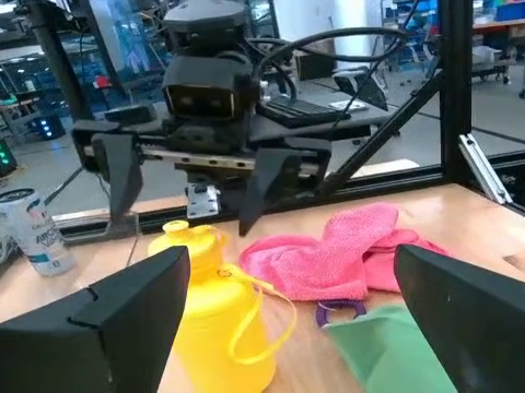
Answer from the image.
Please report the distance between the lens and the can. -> 48.7 centimetres
